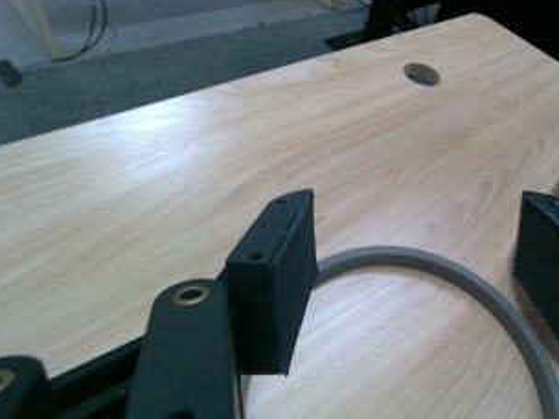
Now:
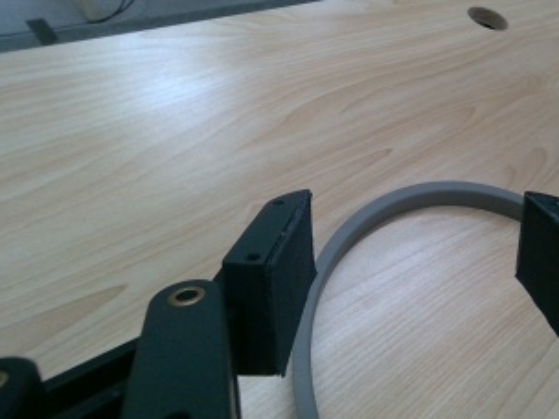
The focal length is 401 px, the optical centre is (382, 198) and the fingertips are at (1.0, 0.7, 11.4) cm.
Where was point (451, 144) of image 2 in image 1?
[378, 206]
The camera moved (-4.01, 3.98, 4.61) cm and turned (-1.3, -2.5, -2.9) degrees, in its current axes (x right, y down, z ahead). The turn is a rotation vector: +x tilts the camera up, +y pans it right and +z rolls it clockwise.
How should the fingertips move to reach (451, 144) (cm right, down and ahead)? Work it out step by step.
Same point in image 1: (378, 206)
Lens distortion: small
With the camera's turn undone = (378, 206) rotated by (1.3, 2.5, 2.9) degrees = (395, 197)
Shift in x = 395 - 451 = -56 px
Pixels from centre = 395 - 382 = 13 px
Depth = (focal length × move right - pixels from centre × move ahead) / shift = (401 × (-4.01) - 13 × 4.61) / (-56) = (-1608.01 - 59.93) / (-56) = -1667.94 / (-56) = 29.8 cm
Right of the camera = (x - centre x) × depth / focal length = (451 - 382) × 29.8 / 401 = 5.1 cm
Down from the camera = (y - centre y) × depth / focal length = (144 - 198) × 29.8 / 401 = -4.0 cm
From the fingertips = (right, down, depth) - fingertips = (5.1, -4.0, 29.8) - (1.0, 0.7, 11.4) = (4.1, -4.7, 18.4) cm
Is that point where the fingertips would close? no
